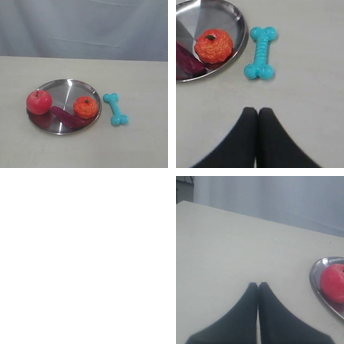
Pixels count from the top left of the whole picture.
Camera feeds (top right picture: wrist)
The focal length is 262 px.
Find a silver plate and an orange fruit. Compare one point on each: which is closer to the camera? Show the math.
Silver plate: at (201, 9), depth ≈ 68.6 cm
Orange fruit: at (213, 45), depth ≈ 54.2 cm
Comparison: 54.2 < 68.6
Closer to the camera: orange fruit
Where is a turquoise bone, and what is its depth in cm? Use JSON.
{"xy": [261, 53], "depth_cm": 54.5}
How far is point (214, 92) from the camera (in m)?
0.536
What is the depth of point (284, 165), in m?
0.071
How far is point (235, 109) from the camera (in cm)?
50.2
